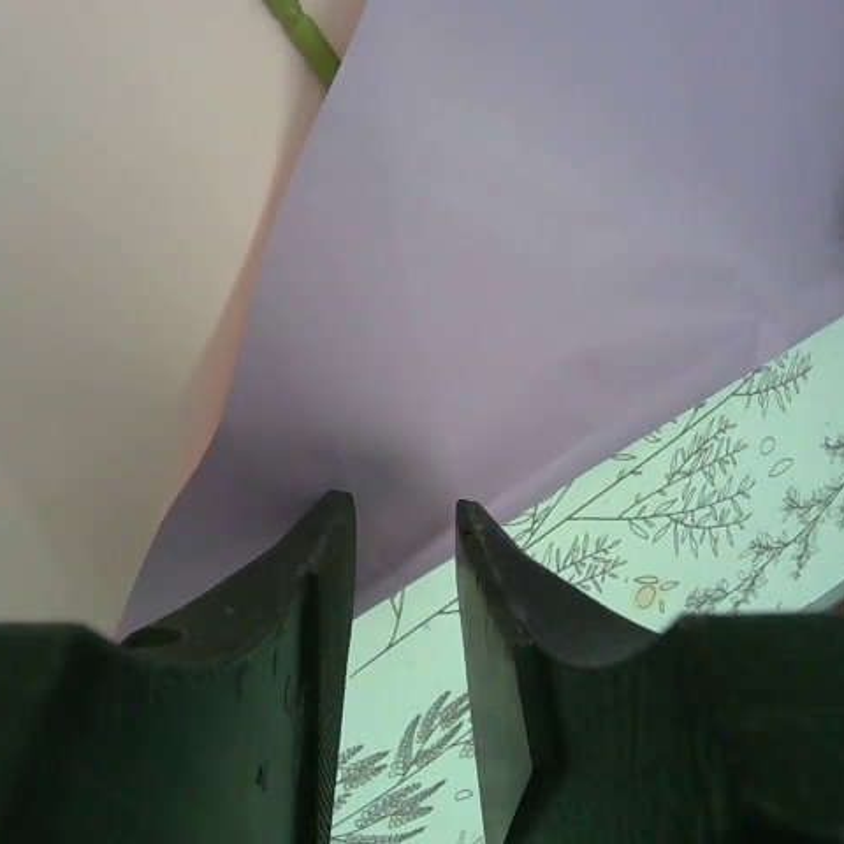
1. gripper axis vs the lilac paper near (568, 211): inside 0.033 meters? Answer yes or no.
No.
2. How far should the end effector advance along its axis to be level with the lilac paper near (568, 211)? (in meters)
0.063 meters.
